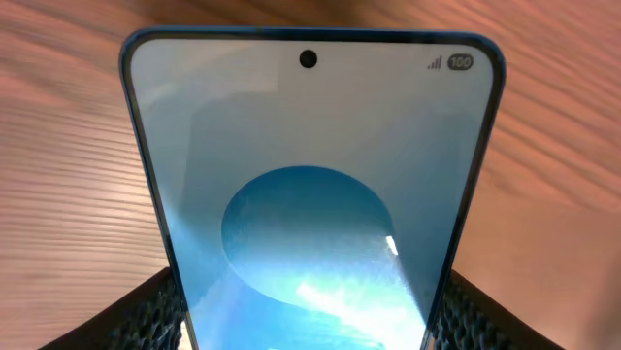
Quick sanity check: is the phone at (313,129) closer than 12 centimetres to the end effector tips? Yes.
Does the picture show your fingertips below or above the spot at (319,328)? Above.
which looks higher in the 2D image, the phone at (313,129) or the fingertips The phone at (313,129).
